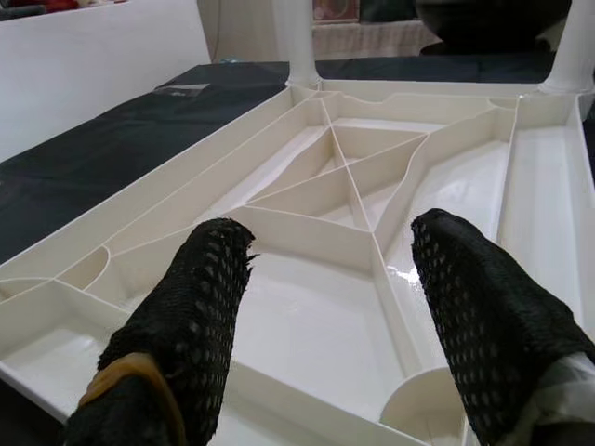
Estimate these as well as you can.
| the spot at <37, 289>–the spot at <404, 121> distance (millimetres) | 351 |
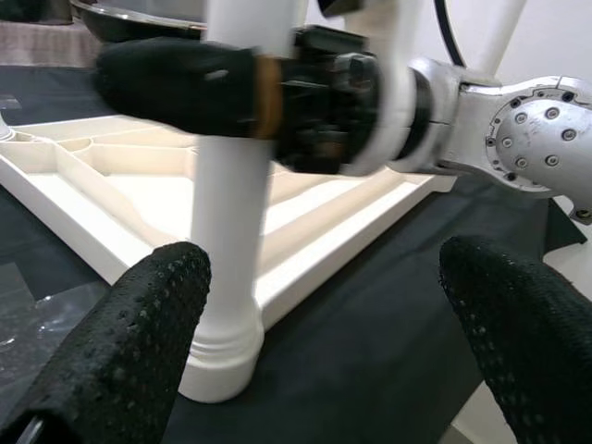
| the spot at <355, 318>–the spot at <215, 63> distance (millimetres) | 201 |
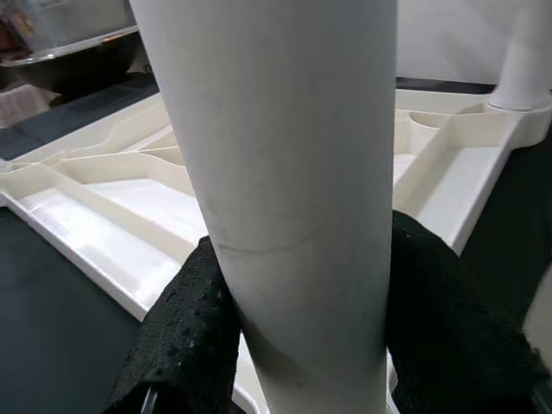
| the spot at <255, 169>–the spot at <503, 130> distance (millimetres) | 275 |
